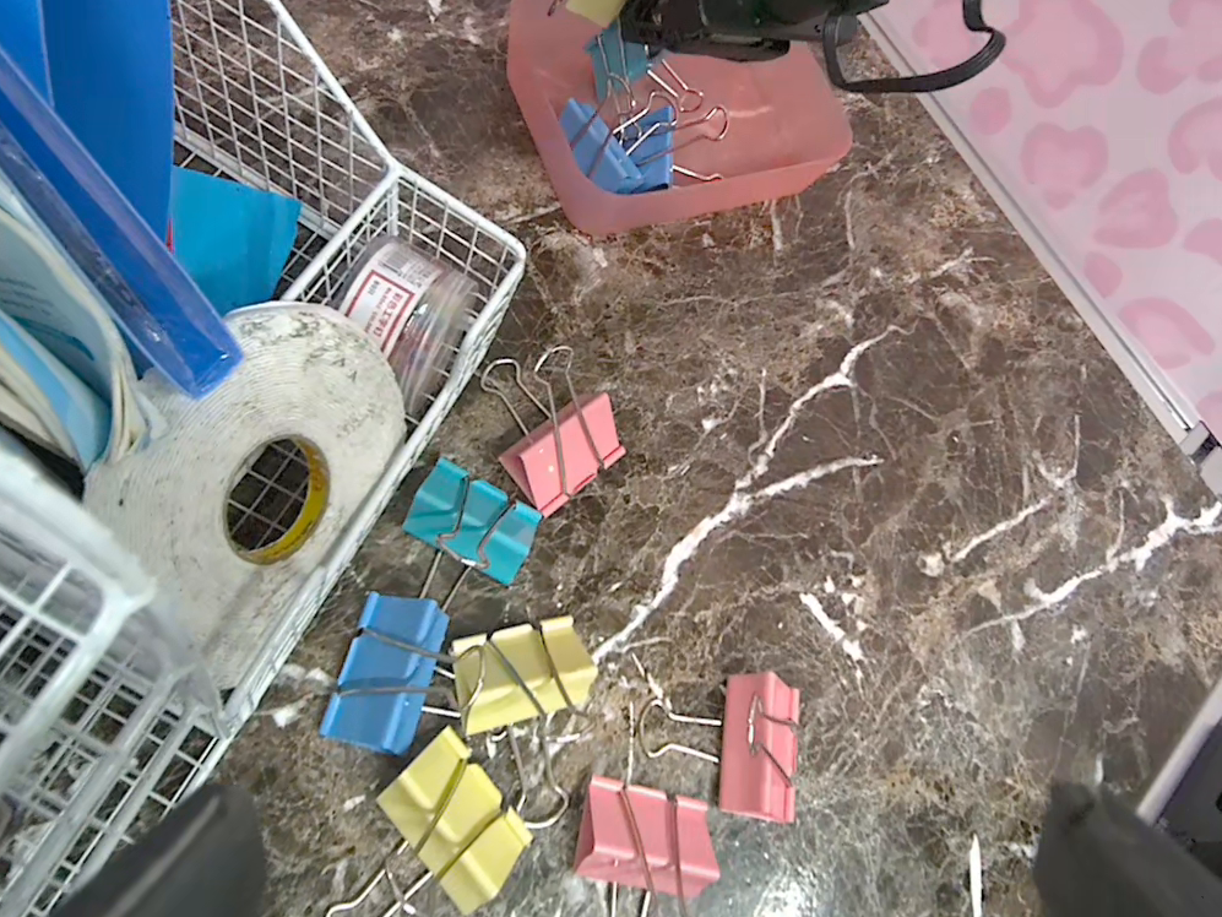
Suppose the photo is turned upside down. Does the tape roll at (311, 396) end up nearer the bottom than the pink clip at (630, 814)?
Yes.
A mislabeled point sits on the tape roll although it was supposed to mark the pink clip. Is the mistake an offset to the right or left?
Left.
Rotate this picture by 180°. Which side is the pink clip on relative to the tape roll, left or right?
Left.
